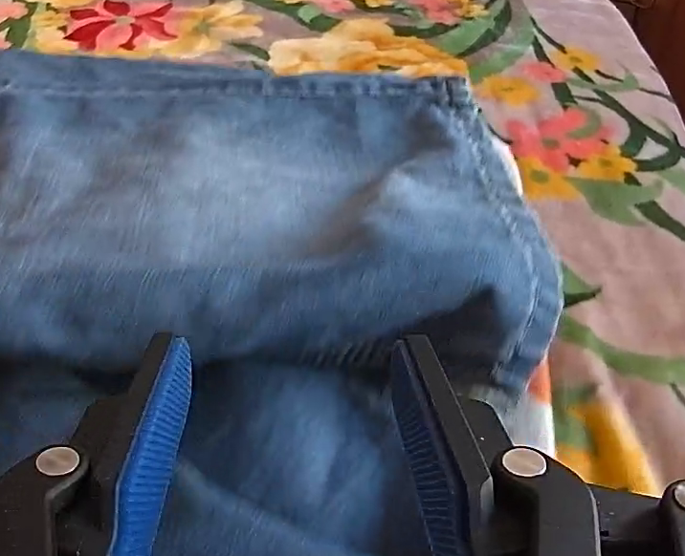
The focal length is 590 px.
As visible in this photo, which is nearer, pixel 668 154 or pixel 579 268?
pixel 579 268

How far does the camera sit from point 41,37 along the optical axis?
835 millimetres

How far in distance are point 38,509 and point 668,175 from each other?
2.666 feet

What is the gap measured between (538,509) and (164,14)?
1.022m

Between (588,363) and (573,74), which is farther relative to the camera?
(573,74)

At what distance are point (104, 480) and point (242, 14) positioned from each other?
3.160 ft

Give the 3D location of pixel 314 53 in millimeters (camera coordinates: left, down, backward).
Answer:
(39, -333, -840)

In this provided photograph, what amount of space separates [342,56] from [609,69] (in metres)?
0.448

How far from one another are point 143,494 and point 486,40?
95.2 centimetres

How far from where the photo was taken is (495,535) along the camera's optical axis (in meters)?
0.071

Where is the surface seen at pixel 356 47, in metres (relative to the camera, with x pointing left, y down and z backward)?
(-0.025, -0.348, -0.856)

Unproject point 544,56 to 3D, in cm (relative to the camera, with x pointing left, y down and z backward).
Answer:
(-33.4, -34.7, -87.7)

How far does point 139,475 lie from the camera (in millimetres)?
79

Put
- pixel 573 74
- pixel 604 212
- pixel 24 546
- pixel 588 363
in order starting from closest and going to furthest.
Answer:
pixel 24 546 → pixel 588 363 → pixel 604 212 → pixel 573 74

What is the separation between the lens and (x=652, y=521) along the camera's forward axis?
0.234ft

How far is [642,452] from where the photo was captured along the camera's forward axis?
0.451 m

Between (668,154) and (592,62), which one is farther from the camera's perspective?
(592,62)

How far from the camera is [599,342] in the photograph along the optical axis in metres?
0.529

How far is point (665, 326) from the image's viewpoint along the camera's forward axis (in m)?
0.539

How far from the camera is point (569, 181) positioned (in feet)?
2.238

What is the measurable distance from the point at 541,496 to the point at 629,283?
0.577 m

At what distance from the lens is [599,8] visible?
103.0 cm

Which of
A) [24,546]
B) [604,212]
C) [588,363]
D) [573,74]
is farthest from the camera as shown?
[573,74]
